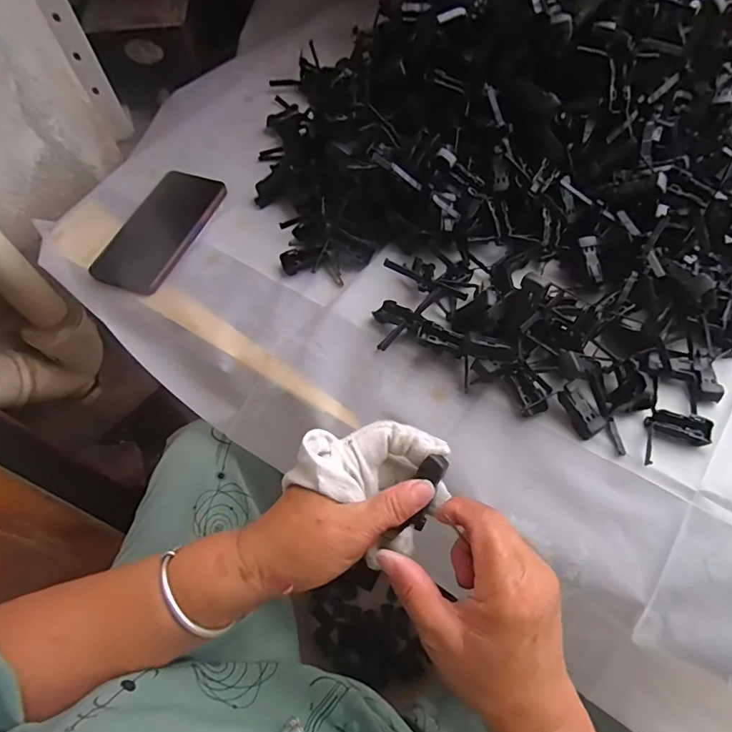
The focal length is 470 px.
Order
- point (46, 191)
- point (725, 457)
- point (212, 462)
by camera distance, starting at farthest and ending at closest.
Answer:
1. point (46, 191)
2. point (212, 462)
3. point (725, 457)

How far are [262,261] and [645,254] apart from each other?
367 millimetres

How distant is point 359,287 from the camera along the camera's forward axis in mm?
486

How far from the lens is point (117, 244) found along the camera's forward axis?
0.54 meters

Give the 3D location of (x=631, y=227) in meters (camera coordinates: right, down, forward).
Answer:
(0.243, -0.124, 0.433)

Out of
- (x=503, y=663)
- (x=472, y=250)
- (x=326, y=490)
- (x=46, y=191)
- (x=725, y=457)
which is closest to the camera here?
(x=503, y=663)

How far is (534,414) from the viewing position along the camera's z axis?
39.8 cm

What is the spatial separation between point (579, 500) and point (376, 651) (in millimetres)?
520

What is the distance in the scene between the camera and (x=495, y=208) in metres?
0.49

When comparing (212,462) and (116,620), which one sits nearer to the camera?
(116,620)

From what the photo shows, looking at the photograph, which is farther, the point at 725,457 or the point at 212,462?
the point at 212,462

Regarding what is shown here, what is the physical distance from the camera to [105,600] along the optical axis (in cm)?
26.9

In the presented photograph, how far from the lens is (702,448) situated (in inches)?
14.53

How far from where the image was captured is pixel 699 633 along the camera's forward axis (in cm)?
29.6

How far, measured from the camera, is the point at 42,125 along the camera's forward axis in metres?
0.60

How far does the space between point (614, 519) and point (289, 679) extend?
26.4 cm

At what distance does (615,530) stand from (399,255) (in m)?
0.32

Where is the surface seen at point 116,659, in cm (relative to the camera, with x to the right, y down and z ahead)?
(-14.0, 16.6, 26.0)

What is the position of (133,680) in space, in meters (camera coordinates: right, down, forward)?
(-0.127, 0.174, 0.252)

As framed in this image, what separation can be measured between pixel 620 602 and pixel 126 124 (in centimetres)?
80.1

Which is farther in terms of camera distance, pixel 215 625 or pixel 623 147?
pixel 623 147

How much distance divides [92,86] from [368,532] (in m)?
0.67

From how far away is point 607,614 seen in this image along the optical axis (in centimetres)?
31.2
